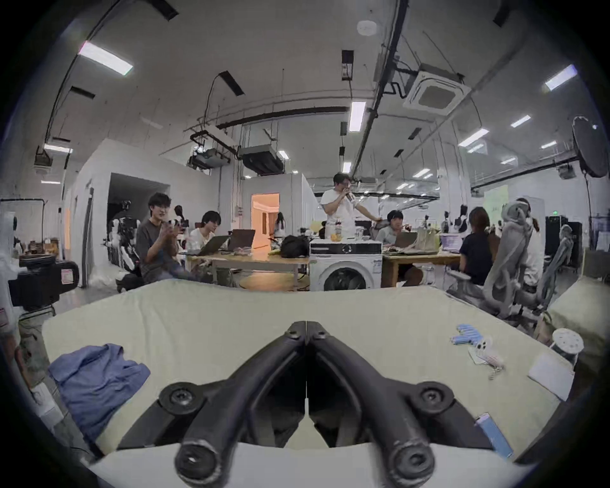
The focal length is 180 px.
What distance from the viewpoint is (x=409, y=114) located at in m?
4.595

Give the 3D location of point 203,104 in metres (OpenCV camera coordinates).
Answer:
(-3.335, -4.596, 4.141)

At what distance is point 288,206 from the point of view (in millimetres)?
6407

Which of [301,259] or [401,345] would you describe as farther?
[301,259]

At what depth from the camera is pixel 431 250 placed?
129.7cm

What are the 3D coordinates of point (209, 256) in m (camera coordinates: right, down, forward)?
(-0.745, 0.094, 1.281)

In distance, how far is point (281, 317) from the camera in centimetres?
72.5

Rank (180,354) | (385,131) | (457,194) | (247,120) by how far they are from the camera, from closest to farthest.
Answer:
1. (180,354)
2. (247,120)
3. (457,194)
4. (385,131)

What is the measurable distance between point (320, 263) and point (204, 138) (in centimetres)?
564.0

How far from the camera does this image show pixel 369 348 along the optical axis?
18.93 inches

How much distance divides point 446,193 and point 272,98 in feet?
21.372

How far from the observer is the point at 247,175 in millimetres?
6576

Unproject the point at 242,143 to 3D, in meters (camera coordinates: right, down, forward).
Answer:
(-2.277, -3.681, 5.662)

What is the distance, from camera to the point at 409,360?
0.383m

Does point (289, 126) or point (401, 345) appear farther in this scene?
point (289, 126)

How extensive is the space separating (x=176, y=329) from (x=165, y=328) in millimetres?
54

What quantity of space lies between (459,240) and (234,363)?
219.8cm

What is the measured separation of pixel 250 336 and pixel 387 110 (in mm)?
7092

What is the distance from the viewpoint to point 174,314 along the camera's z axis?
0.631 meters

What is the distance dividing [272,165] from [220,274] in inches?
194.74

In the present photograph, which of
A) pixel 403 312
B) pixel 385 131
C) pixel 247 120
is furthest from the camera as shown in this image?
pixel 385 131

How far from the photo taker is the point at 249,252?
1.518m
